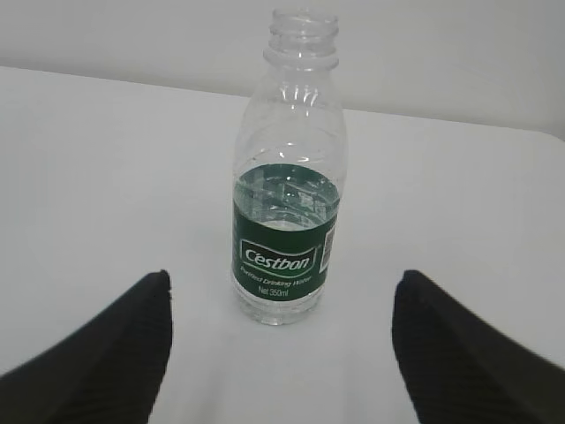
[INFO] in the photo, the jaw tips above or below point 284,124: Below.
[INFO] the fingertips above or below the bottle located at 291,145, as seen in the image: Below.
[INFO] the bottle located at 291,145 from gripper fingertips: 9.9cm.
